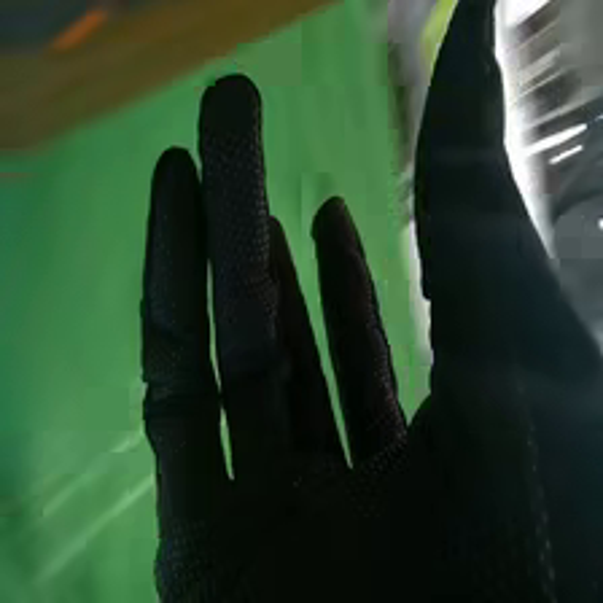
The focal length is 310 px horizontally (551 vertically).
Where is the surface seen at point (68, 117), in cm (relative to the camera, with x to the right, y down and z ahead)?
(-27.0, -11.7, 34.5)

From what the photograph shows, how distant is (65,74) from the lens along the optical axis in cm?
29.3

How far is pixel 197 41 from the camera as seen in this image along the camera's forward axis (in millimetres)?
364

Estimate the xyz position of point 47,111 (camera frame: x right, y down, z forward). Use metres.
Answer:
(-0.273, -0.112, 0.320)

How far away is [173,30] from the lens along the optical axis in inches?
12.90

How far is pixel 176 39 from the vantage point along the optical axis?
33.9cm

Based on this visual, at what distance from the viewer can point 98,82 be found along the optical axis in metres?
0.326

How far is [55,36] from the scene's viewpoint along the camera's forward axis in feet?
0.835

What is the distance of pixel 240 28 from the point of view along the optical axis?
0.389 m

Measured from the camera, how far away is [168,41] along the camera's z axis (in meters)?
0.335

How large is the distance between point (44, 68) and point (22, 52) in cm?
2.5

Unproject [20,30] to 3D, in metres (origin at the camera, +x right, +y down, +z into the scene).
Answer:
(-0.218, -0.116, 0.233)

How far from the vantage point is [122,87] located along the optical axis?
356 mm
